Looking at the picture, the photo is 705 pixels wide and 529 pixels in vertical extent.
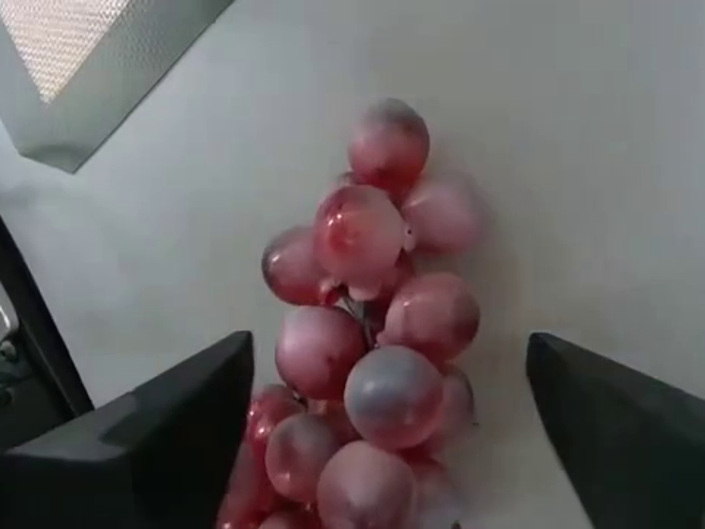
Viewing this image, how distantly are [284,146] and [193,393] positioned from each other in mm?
73

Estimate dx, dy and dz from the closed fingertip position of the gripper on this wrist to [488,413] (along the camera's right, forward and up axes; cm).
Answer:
(2.4, 0.7, -1.7)

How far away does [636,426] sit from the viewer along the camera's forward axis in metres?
0.072

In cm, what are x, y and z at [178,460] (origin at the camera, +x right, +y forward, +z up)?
(-2.6, 6.9, -2.9)

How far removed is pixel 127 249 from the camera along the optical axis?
0.528 ft

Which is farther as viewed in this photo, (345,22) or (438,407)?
(345,22)

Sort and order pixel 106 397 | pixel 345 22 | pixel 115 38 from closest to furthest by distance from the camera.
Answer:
pixel 345 22
pixel 115 38
pixel 106 397

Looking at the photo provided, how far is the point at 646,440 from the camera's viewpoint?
70mm

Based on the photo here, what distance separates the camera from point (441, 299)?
0.089 meters

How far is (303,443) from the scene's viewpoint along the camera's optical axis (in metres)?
0.086

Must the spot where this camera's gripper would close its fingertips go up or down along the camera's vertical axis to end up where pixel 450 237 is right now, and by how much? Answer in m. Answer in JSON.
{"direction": "up", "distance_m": 0.026}

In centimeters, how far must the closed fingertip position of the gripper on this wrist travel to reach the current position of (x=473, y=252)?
2.9

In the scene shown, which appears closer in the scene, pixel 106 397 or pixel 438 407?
pixel 438 407

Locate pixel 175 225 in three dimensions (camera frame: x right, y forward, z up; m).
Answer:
(-0.056, 0.149, 0.012)

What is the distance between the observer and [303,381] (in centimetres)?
8.8

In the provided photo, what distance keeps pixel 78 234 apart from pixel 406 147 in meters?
0.133

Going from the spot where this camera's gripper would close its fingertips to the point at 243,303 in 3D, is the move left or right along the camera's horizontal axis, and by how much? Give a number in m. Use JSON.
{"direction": "left", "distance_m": 0.043}

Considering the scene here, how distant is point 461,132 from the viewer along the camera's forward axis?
106mm

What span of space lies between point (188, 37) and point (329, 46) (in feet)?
0.146

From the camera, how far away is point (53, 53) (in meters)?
0.156

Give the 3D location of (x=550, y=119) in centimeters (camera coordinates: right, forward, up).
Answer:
(4.0, 9.7, 3.0)

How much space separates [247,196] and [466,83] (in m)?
0.066

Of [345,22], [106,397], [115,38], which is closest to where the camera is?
[345,22]

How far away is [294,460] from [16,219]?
0.541 feet

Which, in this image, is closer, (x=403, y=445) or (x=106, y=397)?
(x=403, y=445)

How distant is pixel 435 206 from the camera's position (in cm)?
9.3

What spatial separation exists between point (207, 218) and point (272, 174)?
2.7 centimetres
